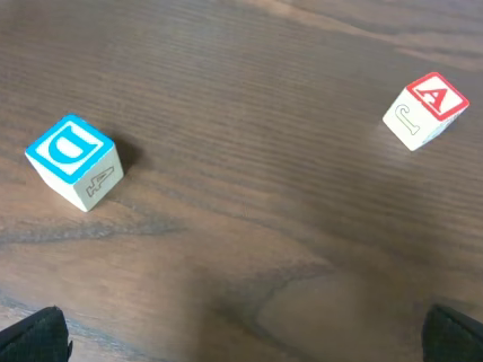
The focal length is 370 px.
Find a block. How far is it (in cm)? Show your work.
Pixel: (73, 157)
Edges: (48, 131), (108, 191)
Span in the image = √((108 − 48)² + (191 − 131)²) = 85 px
Actual span ≈ 4.0 cm
Distance from the camera = focal length × actual span / span in the image = 370 × 4.0 / 85 = 17.4 cm
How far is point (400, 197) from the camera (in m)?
0.213
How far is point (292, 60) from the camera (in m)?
0.252
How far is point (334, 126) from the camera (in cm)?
23.0
